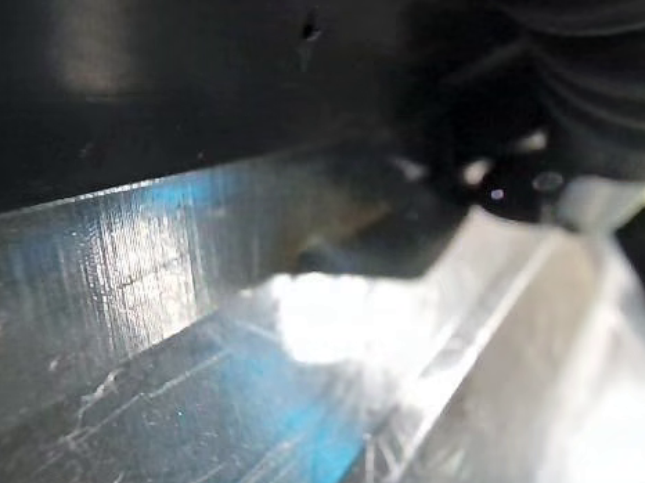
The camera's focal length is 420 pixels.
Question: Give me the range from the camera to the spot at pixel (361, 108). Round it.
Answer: 5 in

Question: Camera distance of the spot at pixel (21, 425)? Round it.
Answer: 3 in

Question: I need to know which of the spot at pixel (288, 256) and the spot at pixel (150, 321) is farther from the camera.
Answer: the spot at pixel (288, 256)

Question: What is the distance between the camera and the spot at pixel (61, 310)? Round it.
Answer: 3 in

